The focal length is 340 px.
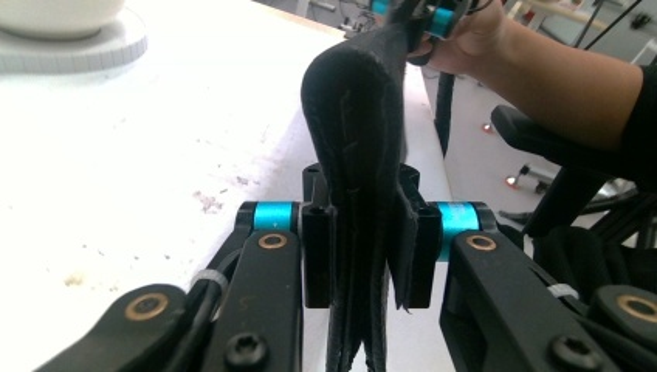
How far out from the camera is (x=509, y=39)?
0.31m

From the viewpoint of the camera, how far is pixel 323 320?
17.3 cm

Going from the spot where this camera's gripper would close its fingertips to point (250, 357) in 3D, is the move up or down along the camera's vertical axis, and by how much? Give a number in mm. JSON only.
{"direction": "down", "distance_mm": 16}

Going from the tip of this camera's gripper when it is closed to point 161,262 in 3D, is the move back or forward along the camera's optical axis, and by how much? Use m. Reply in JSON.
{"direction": "forward", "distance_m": 0.057}

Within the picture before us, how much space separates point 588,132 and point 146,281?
0.42m

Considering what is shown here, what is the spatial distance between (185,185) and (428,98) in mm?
336

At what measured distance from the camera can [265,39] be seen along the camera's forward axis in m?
0.44

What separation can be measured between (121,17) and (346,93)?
38.1cm

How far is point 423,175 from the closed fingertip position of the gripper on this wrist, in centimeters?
19.9

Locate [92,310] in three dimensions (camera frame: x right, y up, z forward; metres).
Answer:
(-0.103, -0.055, 0.146)

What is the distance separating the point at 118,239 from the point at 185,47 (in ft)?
0.85

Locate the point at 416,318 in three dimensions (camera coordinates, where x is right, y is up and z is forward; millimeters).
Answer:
(49, -74, 188)

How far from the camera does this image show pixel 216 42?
390mm

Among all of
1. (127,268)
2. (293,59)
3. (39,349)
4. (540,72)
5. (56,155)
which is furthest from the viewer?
(293,59)

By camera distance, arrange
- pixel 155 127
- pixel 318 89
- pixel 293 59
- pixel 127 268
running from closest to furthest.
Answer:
pixel 318 89 → pixel 127 268 → pixel 155 127 → pixel 293 59

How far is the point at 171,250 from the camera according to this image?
0.18m

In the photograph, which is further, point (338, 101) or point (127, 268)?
point (127, 268)

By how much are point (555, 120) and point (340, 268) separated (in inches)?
14.54

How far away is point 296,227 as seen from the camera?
88 millimetres

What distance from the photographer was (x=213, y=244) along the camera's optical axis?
0.19 m

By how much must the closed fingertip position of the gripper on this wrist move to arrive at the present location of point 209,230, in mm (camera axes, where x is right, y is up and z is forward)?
(-78, -18, 80)

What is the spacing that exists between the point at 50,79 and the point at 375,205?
11.72 inches

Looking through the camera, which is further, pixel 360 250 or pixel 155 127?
pixel 155 127

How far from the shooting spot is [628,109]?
328mm

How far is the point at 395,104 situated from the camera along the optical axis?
7.0 centimetres

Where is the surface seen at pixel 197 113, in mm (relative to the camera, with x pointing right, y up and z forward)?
(-107, 59, 275)

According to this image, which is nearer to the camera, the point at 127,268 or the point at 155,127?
the point at 127,268
